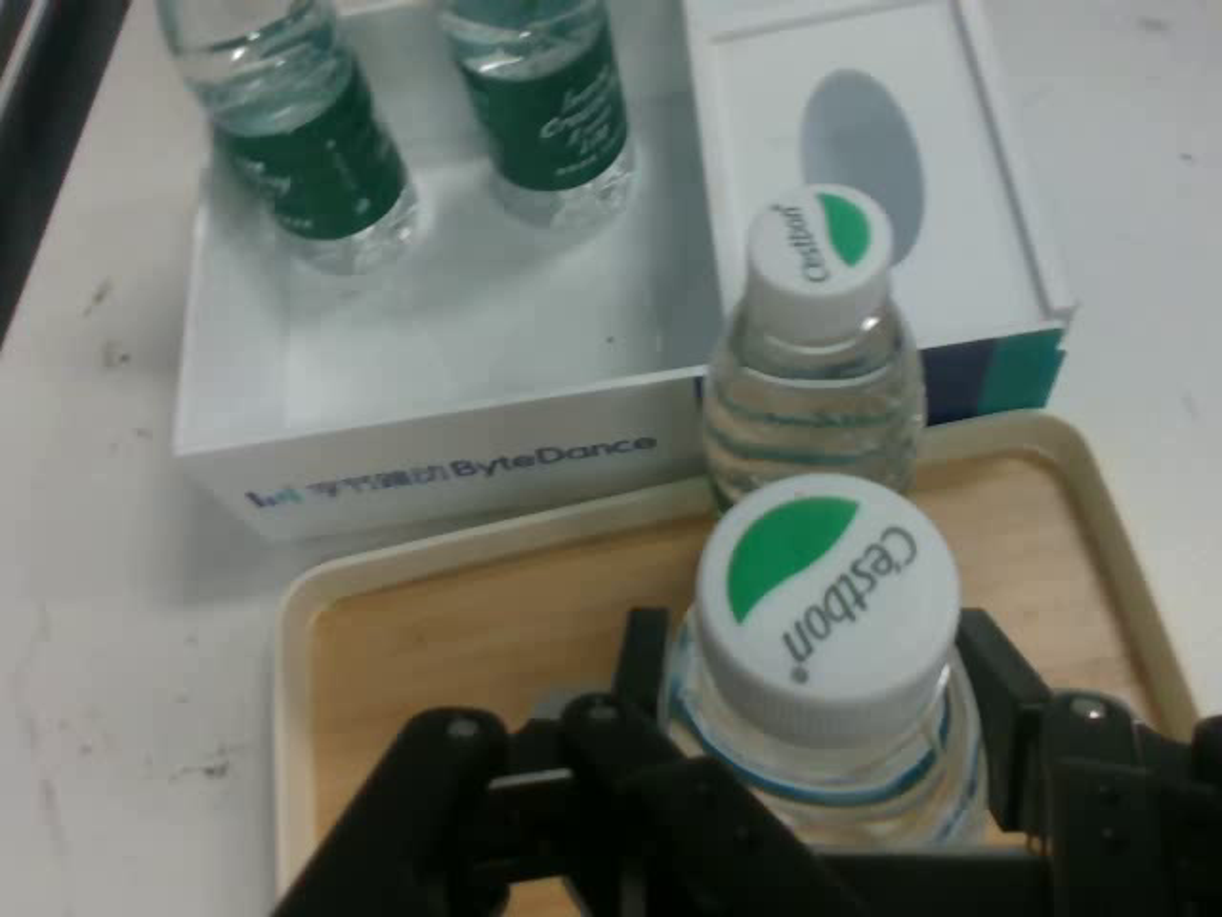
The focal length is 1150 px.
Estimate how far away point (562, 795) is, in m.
0.13
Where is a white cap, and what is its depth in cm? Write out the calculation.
Pixel: (829, 581)
Endpoints: (812, 743), (841, 475)
Size in pixels = √((841 − 812)² + (743 − 475)²) = 270 px
Physical size ≈ 3.6 cm
Depth = focal length × physical size / size in pixels = 1150 × 3.6 / 270 = 15.3 cm
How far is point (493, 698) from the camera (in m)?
0.41
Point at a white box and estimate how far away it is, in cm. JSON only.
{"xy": [510, 371], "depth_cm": 47.8}
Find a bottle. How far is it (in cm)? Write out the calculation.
Pixel: (277, 81)
Endpoints: (224, 154), (367, 86)
Size in pixels = √((367 − 224)² + (154 − 86)²) = 158 px
Physical size ≈ 6.1 cm
Depth = focal length × physical size / size in pixels = 1150 × 6.1 / 158 = 44.4 cm
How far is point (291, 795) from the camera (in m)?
0.40
